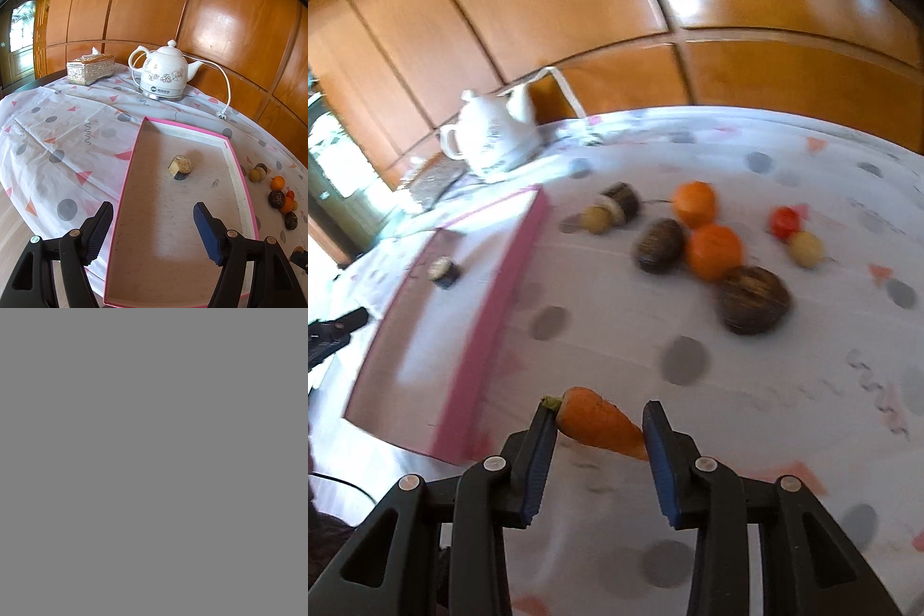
Q: What's the z-distance of the carrot at [601, 424] from the camera in cm? Reply in plain English.
A: I'd estimate 10.4 cm.
Q: Of the two, point [800, 462] and point [495, 90], which one is farther back? Reply in plain English.
A: It's point [495, 90].
Q: Kindly provide the distance between the carrot at [601, 424] and the pink tray at [492, 302]. Use cm. Reply in plain English.
A: Looks like 14.5 cm.
Q: From this vantage point, how far off is the pink tray at [492, 302] in cm? Reply in plain English.
A: The camera is 20.9 cm from the pink tray at [492, 302].
Q: Which one is deeper in the image, point [409, 186] or point [425, 410]? Reply in plain English.
A: It would be point [409, 186].
Q: For this image, is the camera closer to point [612, 513] or not, when compared with point [626, 383]? Return a boolean.
A: true
Q: How far from the camera would you say point [518, 252] is in cm? Reply in plain English.
A: Estimated at 25.2 cm.
